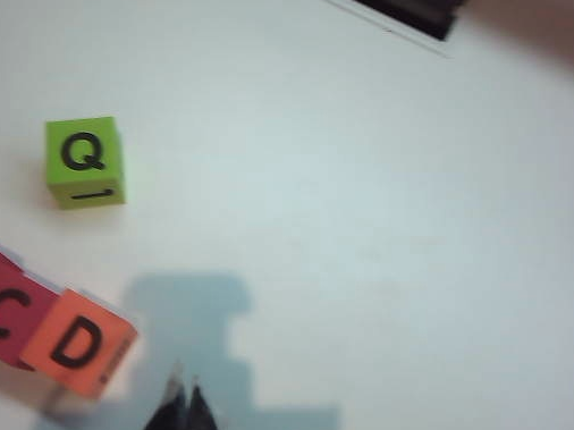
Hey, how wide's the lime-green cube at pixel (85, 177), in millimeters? 53mm.
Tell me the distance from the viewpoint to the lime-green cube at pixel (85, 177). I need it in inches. 14.5in.
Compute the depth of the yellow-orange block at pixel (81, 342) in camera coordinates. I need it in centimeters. 32.6cm.
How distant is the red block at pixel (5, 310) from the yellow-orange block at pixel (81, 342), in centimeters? 5.3cm.
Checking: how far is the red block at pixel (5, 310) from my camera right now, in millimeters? 330mm.
